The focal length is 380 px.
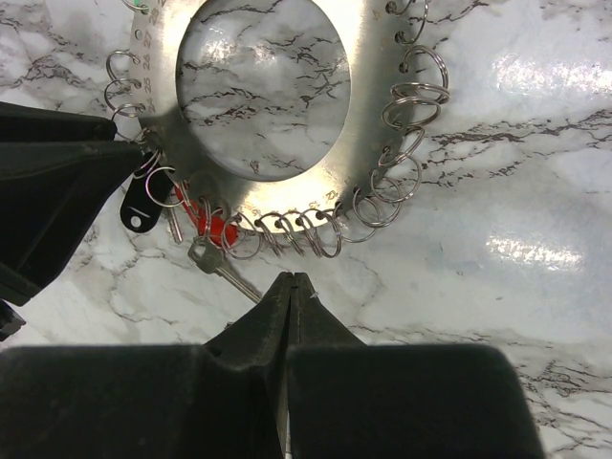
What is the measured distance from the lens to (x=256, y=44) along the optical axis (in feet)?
0.56

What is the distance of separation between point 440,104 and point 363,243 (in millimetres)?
72

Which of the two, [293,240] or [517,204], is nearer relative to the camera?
[517,204]

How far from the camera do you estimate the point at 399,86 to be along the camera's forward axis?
6.11 inches

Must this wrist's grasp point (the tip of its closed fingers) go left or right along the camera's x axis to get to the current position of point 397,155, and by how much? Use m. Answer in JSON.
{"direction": "right", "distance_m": 0.045}

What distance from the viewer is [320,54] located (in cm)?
16.3

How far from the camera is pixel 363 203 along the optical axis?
17.9cm

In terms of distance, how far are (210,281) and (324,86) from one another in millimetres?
131

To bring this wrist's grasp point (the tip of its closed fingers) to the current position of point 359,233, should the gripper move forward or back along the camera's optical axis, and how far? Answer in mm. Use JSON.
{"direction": "forward", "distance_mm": 36}

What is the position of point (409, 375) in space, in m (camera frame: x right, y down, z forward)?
(0.009, 0.012, 0.032)

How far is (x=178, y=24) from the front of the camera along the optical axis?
17.9 centimetres

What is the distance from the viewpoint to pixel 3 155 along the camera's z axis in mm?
124

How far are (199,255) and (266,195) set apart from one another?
0.06 m

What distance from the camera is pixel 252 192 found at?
19.4 centimetres

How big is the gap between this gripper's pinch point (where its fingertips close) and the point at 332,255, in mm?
49

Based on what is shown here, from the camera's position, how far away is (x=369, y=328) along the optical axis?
0.661ft

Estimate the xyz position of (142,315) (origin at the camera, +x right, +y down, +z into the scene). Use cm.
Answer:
(-11.6, 5.8, 25.9)

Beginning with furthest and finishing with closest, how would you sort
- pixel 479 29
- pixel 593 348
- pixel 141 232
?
pixel 141 232 → pixel 593 348 → pixel 479 29

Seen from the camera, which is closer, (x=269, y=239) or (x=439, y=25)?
(x=439, y=25)

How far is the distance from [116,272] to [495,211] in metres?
0.23

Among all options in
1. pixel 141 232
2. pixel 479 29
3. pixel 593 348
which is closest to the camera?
pixel 479 29

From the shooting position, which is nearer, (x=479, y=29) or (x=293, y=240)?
(x=479, y=29)

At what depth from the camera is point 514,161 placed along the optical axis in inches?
5.99

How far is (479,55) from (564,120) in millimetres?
41

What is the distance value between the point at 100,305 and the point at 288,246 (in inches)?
6.40

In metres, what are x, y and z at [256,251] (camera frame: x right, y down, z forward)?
(-0.029, 0.011, 0.208)

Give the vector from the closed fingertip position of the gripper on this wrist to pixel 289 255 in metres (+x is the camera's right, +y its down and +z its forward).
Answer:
(-0.004, -0.007, 0.054)
